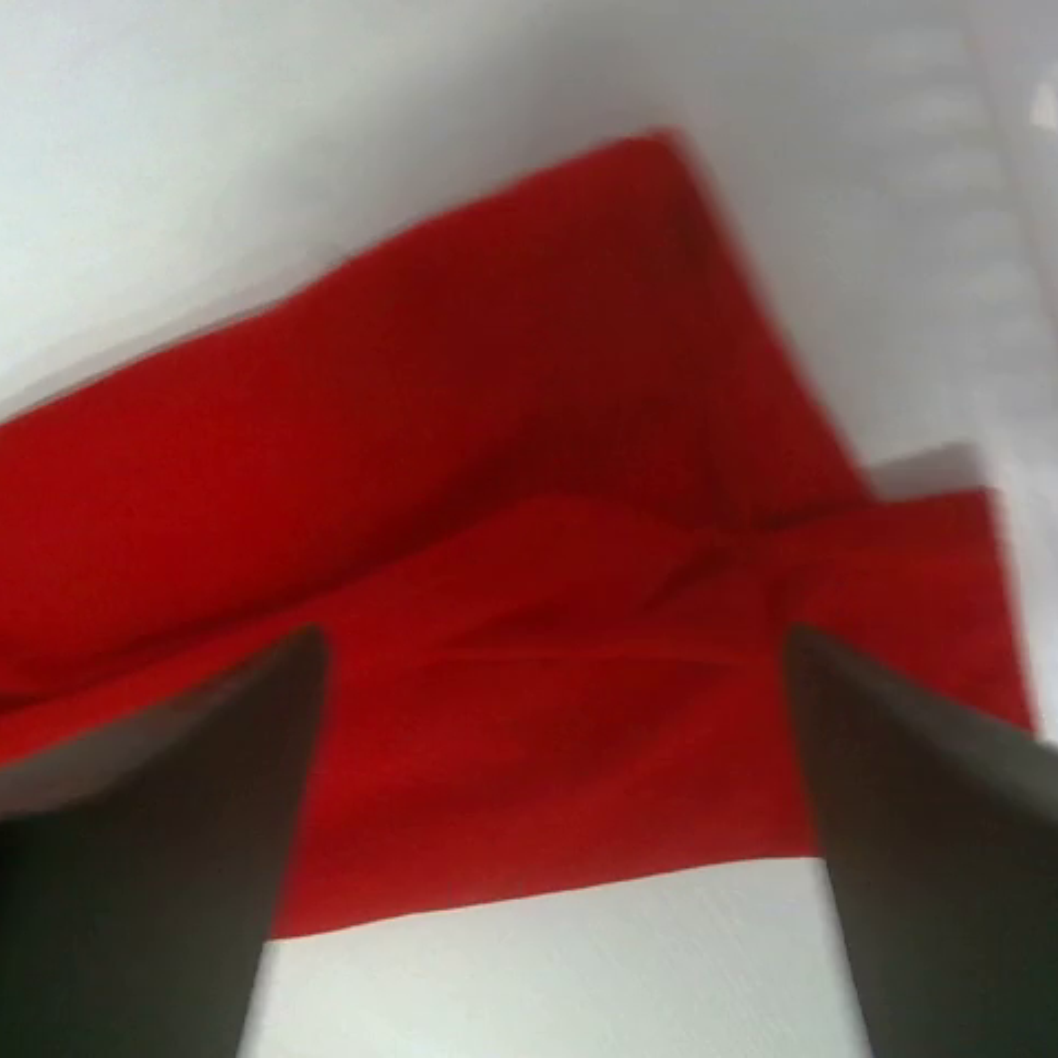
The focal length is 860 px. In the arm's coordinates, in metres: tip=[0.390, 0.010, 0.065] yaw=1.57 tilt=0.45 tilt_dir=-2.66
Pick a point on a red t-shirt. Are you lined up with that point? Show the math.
Red t-shirt: pixel (510, 441)
Where the gripper would land: (606, 502)
Error right in the image ~ -0.022 m
Error up in the image ~ 0.013 m
Image right, in the arm's axes = (cos(yaw), sin(yaw)) = (cos(1.57), sin(1.57)) = (0.001, 1.000)
Image up, in the arm's axes = (-sin(yaw), cos(yaw)) = (-1.000, 0.001)
Move = error right * image right + error up * image up = -0.022 * (0.001, 1.000) + 0.013 * (-1.000, 0.001) = (-0.013, -0.022) m
Target = tip + move = (0.390, 0.010) + (-0.013, -0.022) = (0.377, -0.012) m
Distance to move = sqrt((-0.013)**2 + (-0.022)**2) = 0.026 m
Lined up (within 0.02 m)? 0.026 >= 0.02, so no
